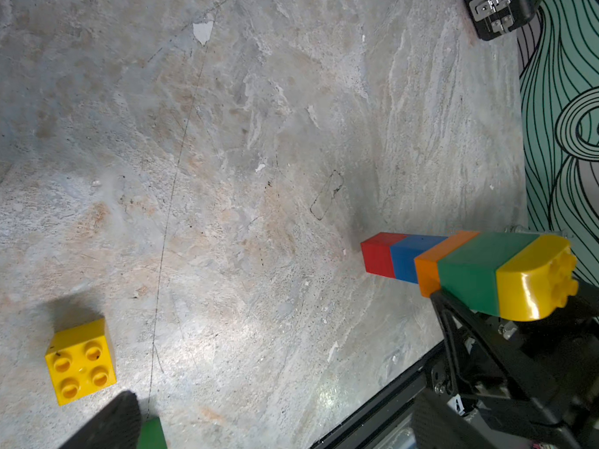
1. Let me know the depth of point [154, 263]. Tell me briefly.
The z-distance from the camera to point [154, 263] is 22.6 cm.
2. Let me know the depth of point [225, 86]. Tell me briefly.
The z-distance from the camera to point [225, 86] is 25.6 cm.
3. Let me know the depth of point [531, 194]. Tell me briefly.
The z-distance from the camera to point [531, 194] is 64.9 cm.
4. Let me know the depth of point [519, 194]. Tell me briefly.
The z-distance from the camera to point [519, 194] is 58.6 cm.
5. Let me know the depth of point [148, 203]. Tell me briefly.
The z-distance from the camera to point [148, 203] is 22.3 cm.
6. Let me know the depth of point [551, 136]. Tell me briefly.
The z-distance from the camera to point [551, 136] is 60.7 cm.
